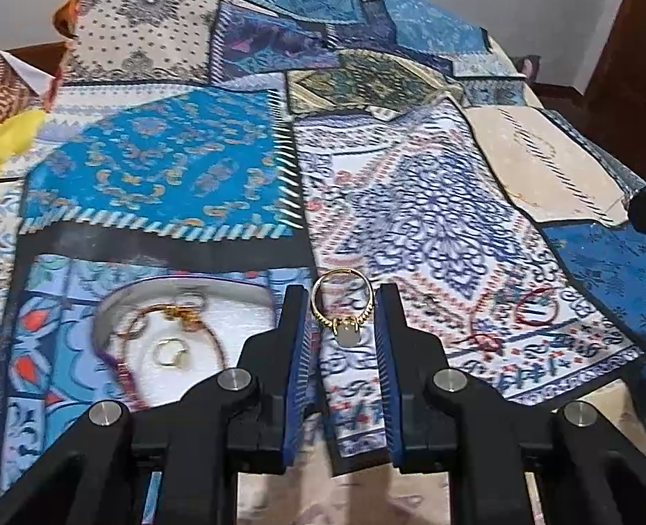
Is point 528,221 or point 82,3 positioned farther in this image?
point 82,3

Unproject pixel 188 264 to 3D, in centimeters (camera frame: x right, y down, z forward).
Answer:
(-8.9, 0.3, 27.4)

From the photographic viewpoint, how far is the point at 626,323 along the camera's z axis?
0.202 meters

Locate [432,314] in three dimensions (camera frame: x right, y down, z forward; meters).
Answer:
(0.059, 0.029, 0.225)

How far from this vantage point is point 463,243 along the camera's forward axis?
25.6 centimetres

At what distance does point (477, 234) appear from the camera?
260mm

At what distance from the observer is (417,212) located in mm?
270

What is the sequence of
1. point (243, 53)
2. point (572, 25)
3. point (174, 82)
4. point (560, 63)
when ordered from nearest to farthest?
point (174, 82) < point (243, 53) < point (572, 25) < point (560, 63)

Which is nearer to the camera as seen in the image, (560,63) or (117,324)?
(117,324)

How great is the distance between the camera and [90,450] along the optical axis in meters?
0.062

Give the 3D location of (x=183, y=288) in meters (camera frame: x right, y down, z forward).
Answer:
(-0.077, 0.016, 0.227)

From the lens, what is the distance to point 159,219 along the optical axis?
0.948 feet

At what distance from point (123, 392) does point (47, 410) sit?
0.183ft

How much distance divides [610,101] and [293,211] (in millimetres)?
2158

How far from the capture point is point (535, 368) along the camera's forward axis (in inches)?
7.54

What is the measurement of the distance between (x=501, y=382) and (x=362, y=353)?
0.070 meters

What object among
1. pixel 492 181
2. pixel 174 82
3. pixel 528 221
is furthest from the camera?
pixel 174 82

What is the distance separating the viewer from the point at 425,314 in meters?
0.225

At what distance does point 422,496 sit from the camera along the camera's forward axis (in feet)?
0.502

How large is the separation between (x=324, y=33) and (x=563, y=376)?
682 mm

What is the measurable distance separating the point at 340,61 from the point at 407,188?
12.31 inches

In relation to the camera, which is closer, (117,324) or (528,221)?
(117,324)

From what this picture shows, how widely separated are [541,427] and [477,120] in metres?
0.412
